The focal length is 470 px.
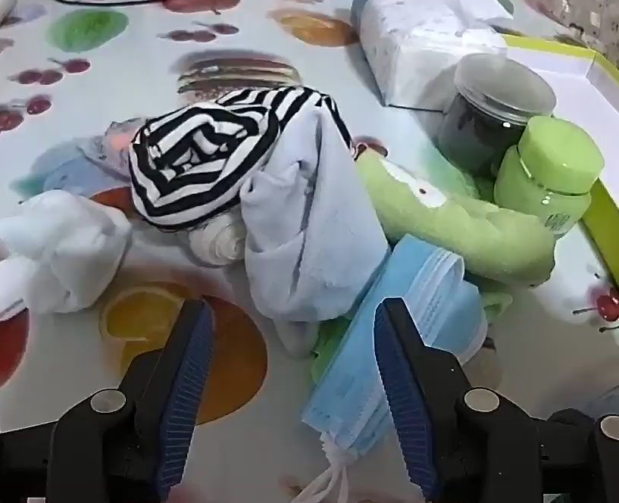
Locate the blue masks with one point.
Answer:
(368, 357)

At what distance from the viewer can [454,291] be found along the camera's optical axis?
0.555 ft

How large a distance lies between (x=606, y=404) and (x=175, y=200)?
0.757ft

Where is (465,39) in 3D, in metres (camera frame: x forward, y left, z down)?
(0.286, -0.110, -0.144)

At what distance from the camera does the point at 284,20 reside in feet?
1.33

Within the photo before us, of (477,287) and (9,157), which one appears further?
(9,157)

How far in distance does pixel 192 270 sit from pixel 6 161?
156mm

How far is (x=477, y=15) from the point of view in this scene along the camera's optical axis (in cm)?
27.8

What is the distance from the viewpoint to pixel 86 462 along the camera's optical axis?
0.06 m

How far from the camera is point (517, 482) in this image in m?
0.06

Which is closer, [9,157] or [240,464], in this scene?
[240,464]

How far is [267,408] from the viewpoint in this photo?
18.8 centimetres

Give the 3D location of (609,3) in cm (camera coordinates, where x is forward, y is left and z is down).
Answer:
(73.5, -64.9, -49.6)

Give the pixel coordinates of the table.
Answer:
(52, 370)

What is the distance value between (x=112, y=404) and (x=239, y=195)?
0.10 m

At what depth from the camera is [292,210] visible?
169 millimetres

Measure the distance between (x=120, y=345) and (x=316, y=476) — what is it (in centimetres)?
10.2

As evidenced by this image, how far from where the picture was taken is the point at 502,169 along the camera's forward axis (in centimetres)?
26.2

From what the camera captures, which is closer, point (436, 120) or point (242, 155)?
point (242, 155)
